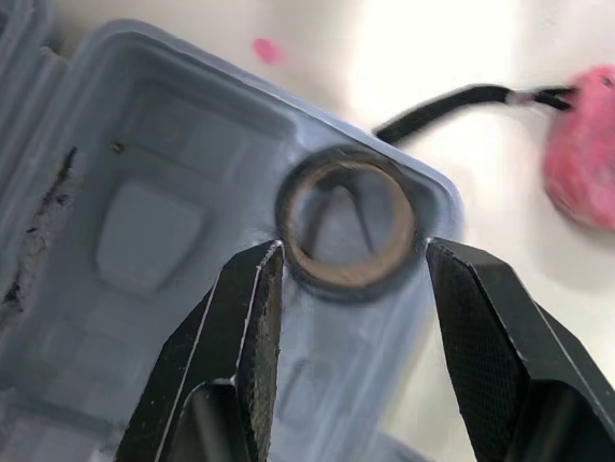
Looking at this photo, is the black tape roll at (346,221) farther from the camera than pixel (111,40)? Answer yes or no.
Yes
Find the depth of pixel (126,191).
12.4 cm
the depth at pixel (294,457)?
12.6 cm
